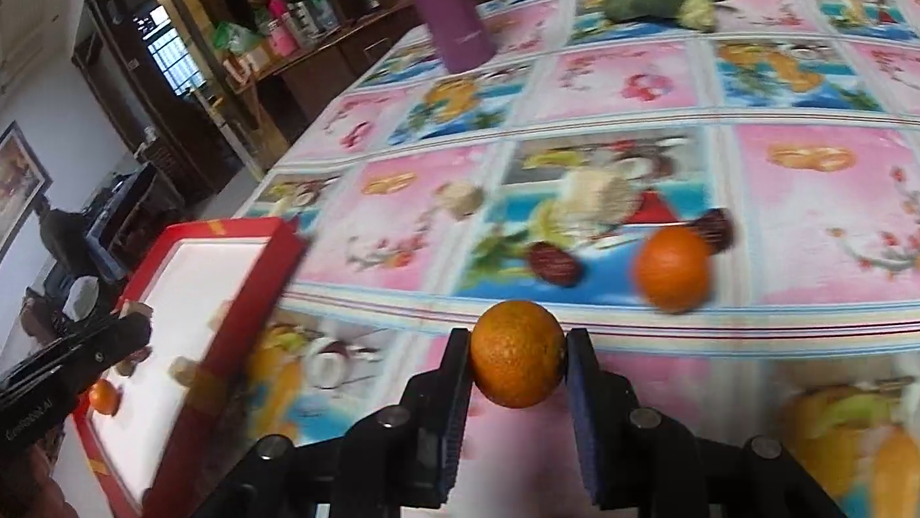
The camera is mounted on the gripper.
What distance separates the orange @ [515, 342] from the camera? In centimetres, please. No need to be exact. Answer in a sentence.
Answer: Its depth is about 10 centimetres.
Is the orange @ [515, 342] more than 1 centimetre wide, edge to edge? Answer yes or no.
Answer: yes
